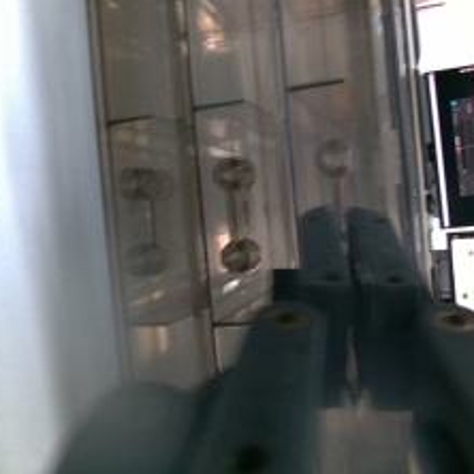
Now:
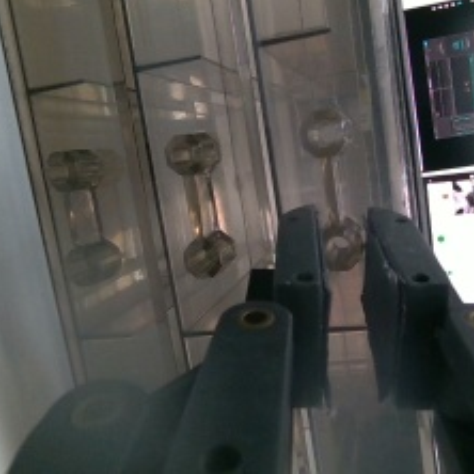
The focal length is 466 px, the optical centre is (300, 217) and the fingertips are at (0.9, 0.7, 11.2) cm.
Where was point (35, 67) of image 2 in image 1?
[115, 104]
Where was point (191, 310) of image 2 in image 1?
[222, 303]
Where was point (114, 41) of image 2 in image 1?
[178, 88]
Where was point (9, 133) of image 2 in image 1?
[91, 154]
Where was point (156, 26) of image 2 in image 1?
[210, 76]
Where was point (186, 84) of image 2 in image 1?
[231, 122]
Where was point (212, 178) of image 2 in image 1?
[247, 195]
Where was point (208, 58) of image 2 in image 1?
[248, 102]
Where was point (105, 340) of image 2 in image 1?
[148, 326]
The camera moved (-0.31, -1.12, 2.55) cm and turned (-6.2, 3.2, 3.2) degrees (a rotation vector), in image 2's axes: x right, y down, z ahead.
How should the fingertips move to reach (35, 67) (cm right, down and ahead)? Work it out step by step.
Same point in image 1: (115, 104)
Lens distortion: small
Without the rotation = (115, 104) rotated by (6.2, -3.2, -3.2) degrees = (70, 57)
Parallax in x = 70 − 35 = 35 px
Pixels from centre = 70 − 300 = -230 px
Depth = (focal length × move right − pixels from centre × move ahead) / parallax = (466 × (-0.31) − (-230) × 2.55) / 35 = (-144.46 − (-586.5)) / 35 = 442.04 / 35 = 12.6 cm
Right of the camera = (x − centre x) × depth / focal length = (35 − 300) × 12.6 / 466 = -7.2 cm
Down from the camera = (y − centre y) × depth / focal length = (67 − 217) × 12.6 / 466 = -4.1 cm
Offset = (right, down, depth) − fingertips = (-7.2, -4.1, 12.6) − (0.9, 0.7, 11.2) = (-8.1, -4.8, 1.4) cm
Is that point where the fingertips would close? no
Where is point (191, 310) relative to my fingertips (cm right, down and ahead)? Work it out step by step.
Same point in image 1: (222, 303)
Lens distortion: small
Without the rotation = (222, 303) rotated by (6.2, -3.2, -3.2) degrees = (200, 257)
Parallax in y = 257 − 310 = -53 px
Pixels from centre = 257 − 217 = 40 px
Depth = (focal length × move down − pixels from centre × move ahead) / parallax = (466 × (-1.12) − 40 × 2.55) / (-53) = (-521.92 − 102) / (-53) = -623.92 / (-53) = 11.8 cm
Right of the camera = (x − centre x) × depth / focal length = (191 − 300) × 11.8 / 466 = -2.8 cm
Down from the camera = (y − centre y) × depth / focal length = (310 − 217) × 11.8 / 466 = 2.4 cm
Offset = (right, down, depth) − fingertips = (-2.8, 2.4, 11.8) − (0.9, 0.7, 11.2) = (-3.7, 1.7, 0.6) cm
Is that point where the fingertips would close? no
